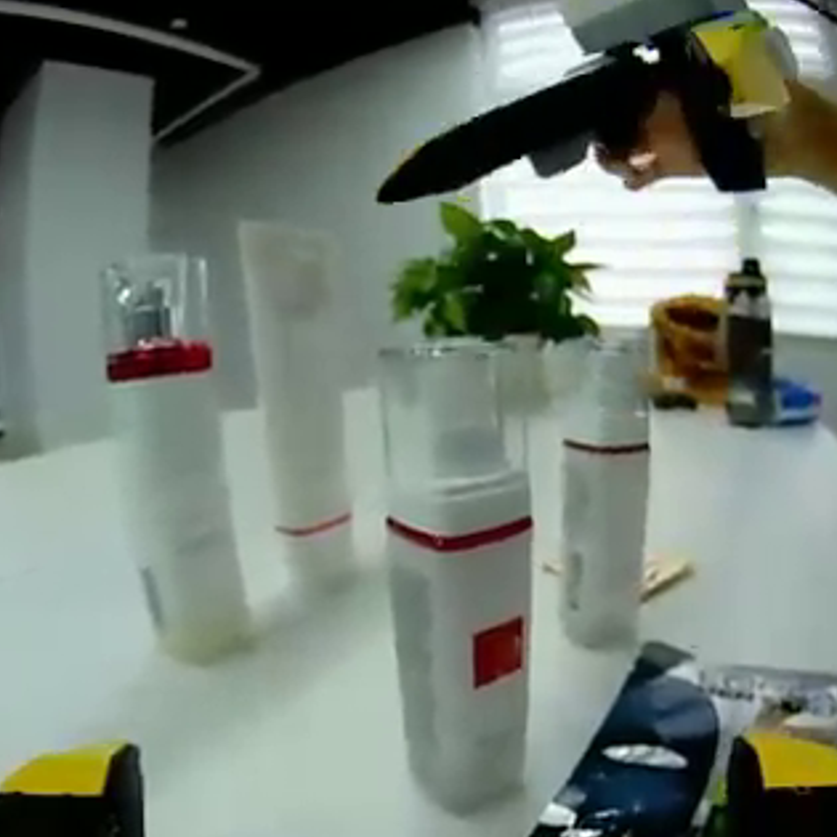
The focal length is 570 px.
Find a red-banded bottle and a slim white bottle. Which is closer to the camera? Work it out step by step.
Red-banded bottle: pixel (461, 591), depth ≈ 12.0 cm
Slim white bottle: pixel (609, 498), depth ≈ 20.0 cm
Compare the depths: 12.0 < 20.0
Closer: red-banded bottle
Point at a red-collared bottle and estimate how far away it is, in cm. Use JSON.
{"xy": [171, 471], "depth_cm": 19.7}
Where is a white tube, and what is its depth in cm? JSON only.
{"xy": [296, 418], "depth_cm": 26.3}
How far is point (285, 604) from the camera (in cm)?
27.3
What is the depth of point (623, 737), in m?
0.159
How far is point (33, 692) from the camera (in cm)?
18.6
